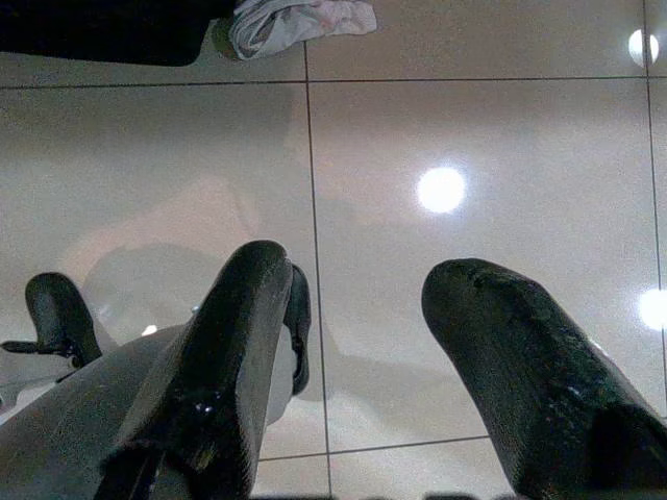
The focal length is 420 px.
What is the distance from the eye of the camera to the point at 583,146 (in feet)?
2.25

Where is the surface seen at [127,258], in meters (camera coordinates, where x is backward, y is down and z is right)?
(-0.620, 0.012, -0.308)

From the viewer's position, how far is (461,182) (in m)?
0.66

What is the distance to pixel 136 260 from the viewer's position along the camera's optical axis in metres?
0.62

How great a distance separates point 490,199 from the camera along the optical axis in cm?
66.6

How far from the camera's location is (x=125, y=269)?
24.43 inches

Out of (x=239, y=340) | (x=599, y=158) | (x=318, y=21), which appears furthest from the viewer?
(x=599, y=158)

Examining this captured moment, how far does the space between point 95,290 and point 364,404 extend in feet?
1.44

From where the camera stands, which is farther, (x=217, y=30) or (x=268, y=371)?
(x=217, y=30)

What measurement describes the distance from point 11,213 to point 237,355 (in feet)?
2.34

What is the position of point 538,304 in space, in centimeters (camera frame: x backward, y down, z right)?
(-6.9, 0.9, 3.3)

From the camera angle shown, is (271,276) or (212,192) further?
(212,192)

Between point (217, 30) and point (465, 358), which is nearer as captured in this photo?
point (465, 358)

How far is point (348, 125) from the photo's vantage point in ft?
2.11

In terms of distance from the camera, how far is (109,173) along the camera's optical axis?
2.019ft

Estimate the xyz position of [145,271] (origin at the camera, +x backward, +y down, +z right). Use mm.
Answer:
(-623, 31, -283)

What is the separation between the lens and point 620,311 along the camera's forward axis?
69.5 centimetres

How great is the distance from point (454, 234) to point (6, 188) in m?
0.67

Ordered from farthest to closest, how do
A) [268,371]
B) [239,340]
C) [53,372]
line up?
[53,372], [268,371], [239,340]

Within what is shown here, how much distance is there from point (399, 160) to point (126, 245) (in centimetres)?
42.9

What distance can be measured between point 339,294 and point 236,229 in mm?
184

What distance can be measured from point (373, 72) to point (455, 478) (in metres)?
0.65

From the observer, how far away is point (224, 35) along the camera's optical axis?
2.039ft
